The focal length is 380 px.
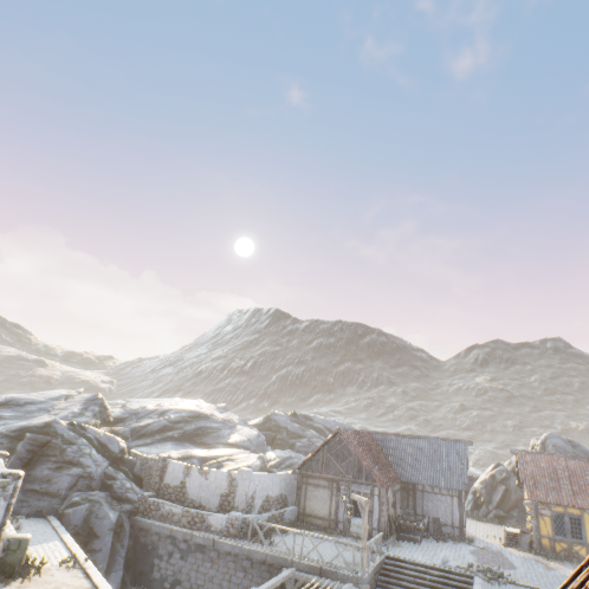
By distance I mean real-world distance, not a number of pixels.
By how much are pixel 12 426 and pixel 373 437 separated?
24893 mm

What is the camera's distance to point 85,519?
2159 centimetres

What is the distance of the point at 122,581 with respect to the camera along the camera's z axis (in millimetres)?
21415

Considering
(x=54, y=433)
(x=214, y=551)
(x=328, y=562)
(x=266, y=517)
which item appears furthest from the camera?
(x=54, y=433)

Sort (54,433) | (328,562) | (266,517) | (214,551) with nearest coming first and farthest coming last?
(328,562)
(214,551)
(266,517)
(54,433)

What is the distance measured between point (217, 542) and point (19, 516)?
34.6 ft

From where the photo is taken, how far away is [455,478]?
26208 millimetres

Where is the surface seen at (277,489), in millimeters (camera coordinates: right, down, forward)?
(-966, 12272, 24667)

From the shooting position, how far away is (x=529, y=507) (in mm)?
23990

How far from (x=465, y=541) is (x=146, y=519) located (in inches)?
780

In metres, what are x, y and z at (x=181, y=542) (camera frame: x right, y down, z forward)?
(-6.01, 13.44, 21.70)

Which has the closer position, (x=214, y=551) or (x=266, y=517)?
(x=214, y=551)

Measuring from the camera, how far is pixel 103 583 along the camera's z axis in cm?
1419

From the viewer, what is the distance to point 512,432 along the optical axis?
256 feet

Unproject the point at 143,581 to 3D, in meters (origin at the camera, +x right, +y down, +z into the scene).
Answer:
(-7.90, 15.25, 21.52)

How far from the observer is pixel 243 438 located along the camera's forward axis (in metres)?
37.5

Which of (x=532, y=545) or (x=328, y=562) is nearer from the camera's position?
(x=328, y=562)

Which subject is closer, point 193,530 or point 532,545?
point 193,530

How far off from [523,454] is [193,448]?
2536 centimetres

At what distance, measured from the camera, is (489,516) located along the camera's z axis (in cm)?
3230

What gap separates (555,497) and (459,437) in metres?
57.9

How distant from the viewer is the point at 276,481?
80.9 feet

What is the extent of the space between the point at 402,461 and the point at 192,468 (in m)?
15.0
